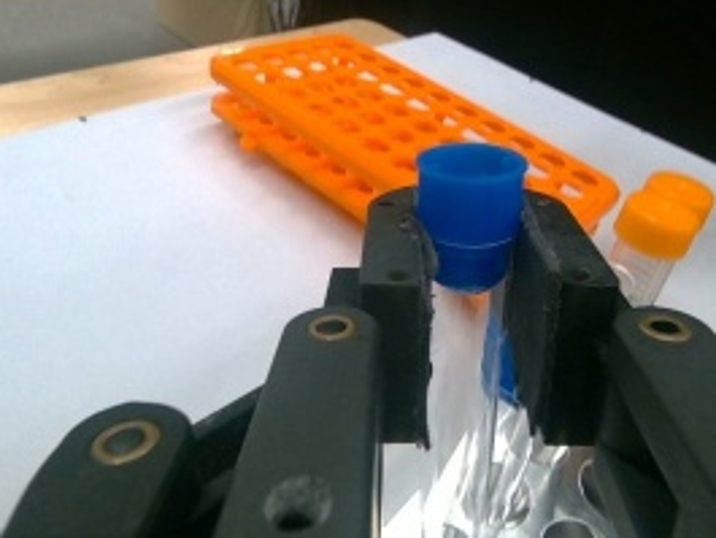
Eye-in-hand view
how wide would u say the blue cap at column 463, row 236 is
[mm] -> 17
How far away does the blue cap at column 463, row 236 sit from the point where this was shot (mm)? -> 97
